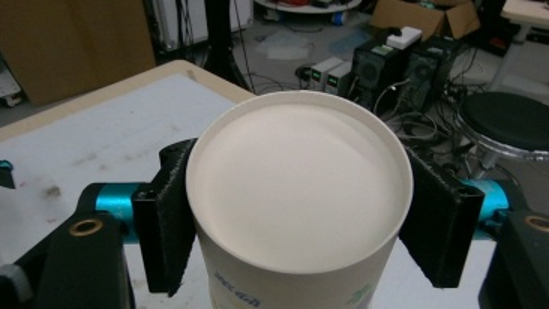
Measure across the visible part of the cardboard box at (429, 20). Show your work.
True span: about 72.3 cm
Endpoints: (371, 20), (477, 20)
Span in the image = 477 - 371 = 106 px
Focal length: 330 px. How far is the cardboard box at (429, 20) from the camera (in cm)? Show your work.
Distance from the camera = focal length * true span / span in the image = 330 * 72.3 / 106 = 225.1 cm
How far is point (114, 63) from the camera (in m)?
1.896
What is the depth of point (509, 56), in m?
1.410
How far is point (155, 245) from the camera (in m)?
0.077
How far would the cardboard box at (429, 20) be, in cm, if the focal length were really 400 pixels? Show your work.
Distance from the camera = focal length * true span / span in the image = 400 * 72.3 / 106 = 272.8 cm
